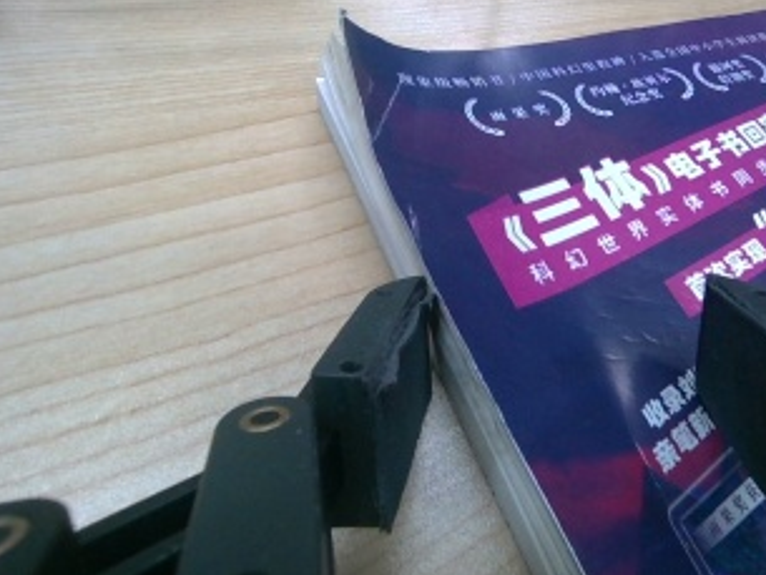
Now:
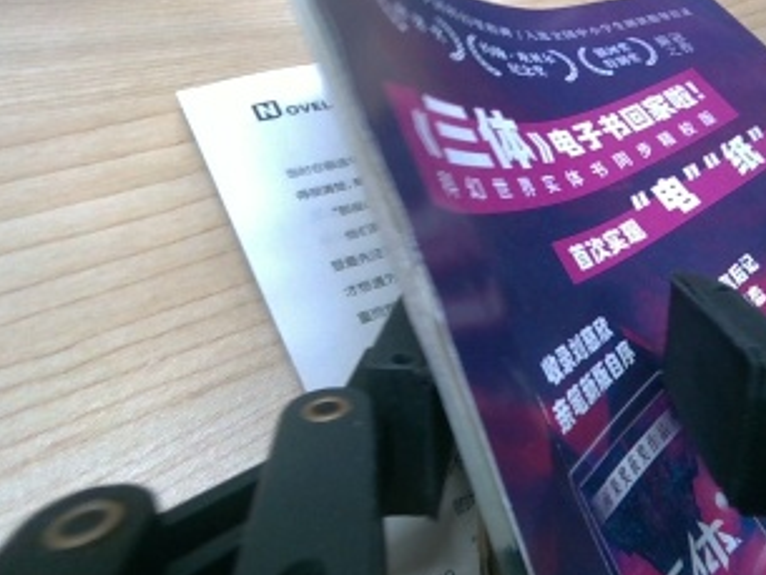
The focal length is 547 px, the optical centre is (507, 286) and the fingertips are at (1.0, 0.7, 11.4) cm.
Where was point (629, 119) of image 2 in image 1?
[747, 136]
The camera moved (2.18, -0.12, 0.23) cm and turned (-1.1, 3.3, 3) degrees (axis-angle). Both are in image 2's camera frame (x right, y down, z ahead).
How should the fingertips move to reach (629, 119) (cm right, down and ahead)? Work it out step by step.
Same point in image 1: (747, 136)
Lens distortion: small
With the camera's turn undone = (747, 136) rotated by (1.1, -3.3, -3) degrees = (703, 117)
Parallax in x = 703 - 629 = 74 px
Pixels from centre = 703 - 507 = 196 px
Depth = (focal length * move right - pixels from centre * move ahead) / parallax = (547 * 2.18 - 196 * 0.23) / 74 = (1192.46 - 45.08) / 74 = 1147.38 / 74 = 15.5 cm
Right of the camera = (x - centre x) * depth / focal length = (629 - 507) * 15.5 / 547 = 3.5 cm
Down from the camera = (y - centre y) * depth / focal length = (119 - 286) * 15.5 / 547 = -4.7 cm
From the fingertips = (right, down, depth) - fingertips = (3.5, -4.7, 15.5) - (1.0, 0.7, 11.4) = (2.5, -5.4, 4.1) cm
Is that point where the fingertips would close? no
